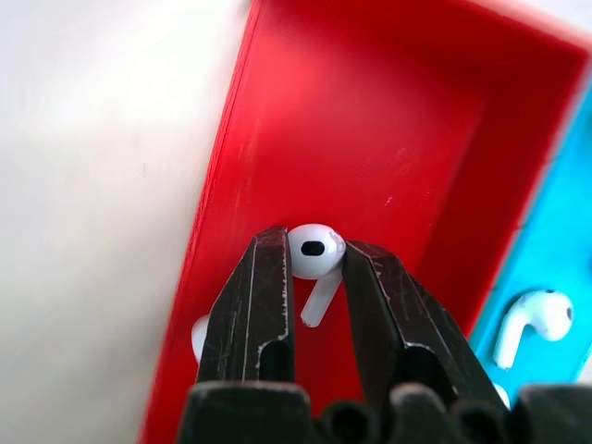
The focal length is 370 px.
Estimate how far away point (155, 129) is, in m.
0.101
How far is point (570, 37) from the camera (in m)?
0.079
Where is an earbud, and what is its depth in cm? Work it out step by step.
Location: (546, 310)
Edge pixels: (497, 342), (570, 301)
Span in pixels = √((570 - 497)² + (342 - 301)²) = 84 px
Real span ≈ 2.5 cm
Depth = focal length × real span / span in pixels = 370 × 2.5 / 84 = 11.0 cm
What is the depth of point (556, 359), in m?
0.125
